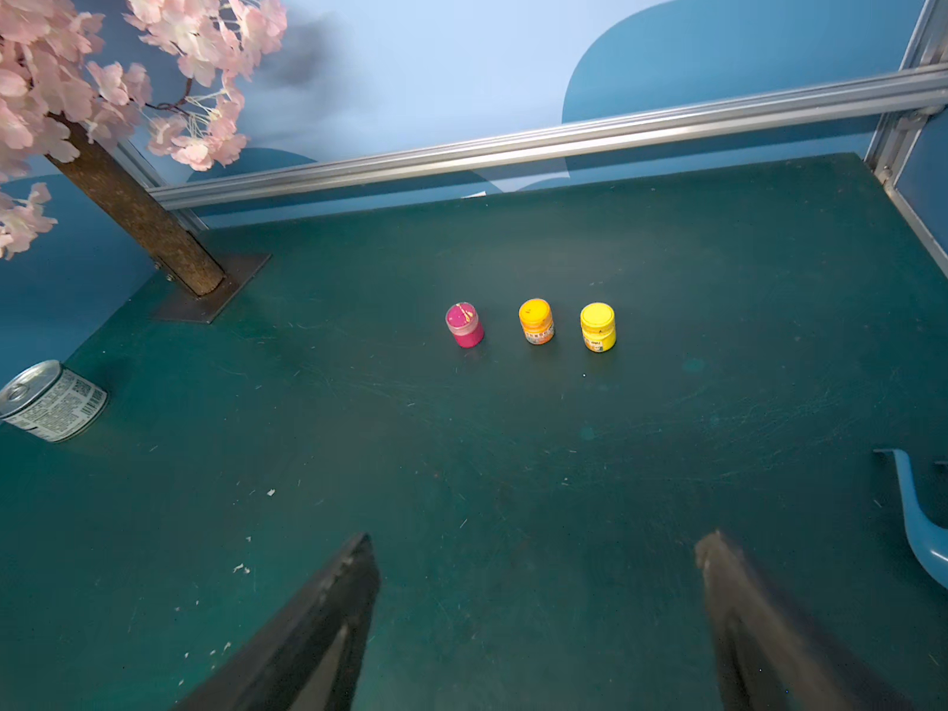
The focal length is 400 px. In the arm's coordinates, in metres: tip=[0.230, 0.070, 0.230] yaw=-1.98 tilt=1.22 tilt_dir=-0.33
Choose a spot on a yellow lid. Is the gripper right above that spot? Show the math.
Yellow lid: at (598, 319)
Spot straight below the gripper: (605, 668)
Offset right in the picture ≈ 0.027 m
Offset up in the picture ≈ 0.248 m
Picture right, in the arm's axes = (cos(yaw), sin(yaw)) = (cos(-1.98), sin(-1.98)) = (-0.398, -0.917)
Picture up, in the arm's axes = (-sin(yaw), cos(yaw)) = (0.917, -0.398)
Move = offset right · picture right + offset up · picture up = 0.027 · (-0.398, -0.917) + 0.248 · (0.917, -0.398) = (0.217, -0.123) m
Target = tip + move = (0.230, 0.070) + (0.217, -0.123) = (0.447, -0.053) m
Length of the move = √(0.217² + (-0.123)²) = 0.249 m
Lined up (within 0.02 m)? 0.249 ≥ 0.02, so no
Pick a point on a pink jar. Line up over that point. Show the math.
Pink jar: at (464, 324)
Spot straight below the gripper: (605, 668)
Offset right in the picture ≈ -0.115 m
Offset up in the picture ≈ 0.272 m
Picture right, in the arm's axes = (cos(yaw), sin(yaw)) = (cos(-1.98), sin(-1.98)) = (-0.398, -0.917)
Picture up, in the arm's axes = (-sin(yaw), cos(yaw)) = (0.917, -0.398)
Move = offset right · picture right + offset up · picture up = -0.115 · (-0.398, -0.917) + 0.272 · (0.917, -0.398) = (0.295, -0.003) m
Target = tip + move = (0.230, 0.070) + (0.295, -0.003) = (0.525, 0.067) m
Length of the move = √(0.295² + (-0.003)²) = 0.295 m
Lined up already (within 0.02 m)? 0.295 ≥ 0.02, so no
